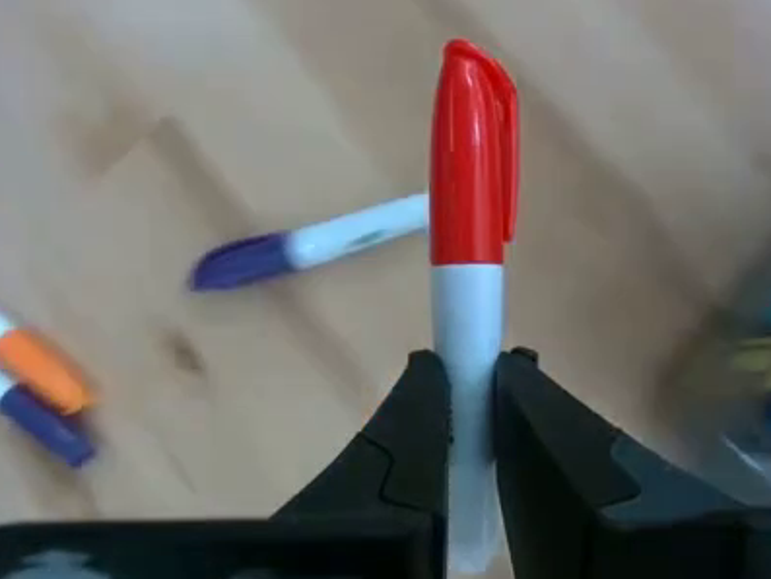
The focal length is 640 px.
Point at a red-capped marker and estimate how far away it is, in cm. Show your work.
Position in the image: (476, 96)
Endpoints: (463, 570), (477, 49)
Size in pixels = sqrt((477 - 463)**2 + (570 - 49)**2) = 521 px
Real size ~ 8.7 cm
Distance from the camera = focal length * real size / size in pixels = 640 * 8.7 / 521 = 10.7 cm
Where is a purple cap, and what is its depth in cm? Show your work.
Position in the image: (55, 430)
Endpoints: (7, 393), (88, 457)
Size in pixels = sqrt((88 - 7)**2 + (457 - 393)**2) = 103 px
Real size ~ 3.6 cm
Distance from the camera = focal length * real size / size in pixels = 640 * 3.6 / 103 = 22.4 cm
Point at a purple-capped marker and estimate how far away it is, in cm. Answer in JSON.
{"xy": [261, 257], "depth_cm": 20.1}
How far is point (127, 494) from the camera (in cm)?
22.8
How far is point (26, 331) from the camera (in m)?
0.23
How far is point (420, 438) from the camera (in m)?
0.07
